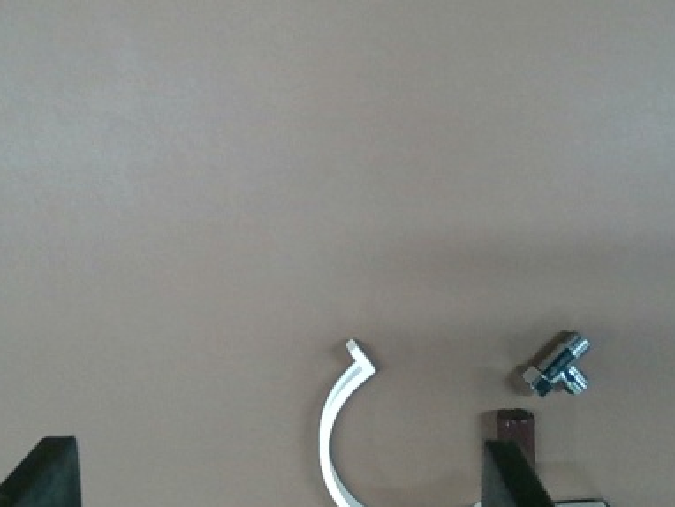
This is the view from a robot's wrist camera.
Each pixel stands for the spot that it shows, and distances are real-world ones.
[INFO] point (x=393, y=493)–point (x=278, y=262) distance: 215mm
[INFO] point (x=191, y=292)–point (x=133, y=479) distance: 163mm
[INFO] point (x=144, y=414)–point (x=36, y=227) distance: 175mm
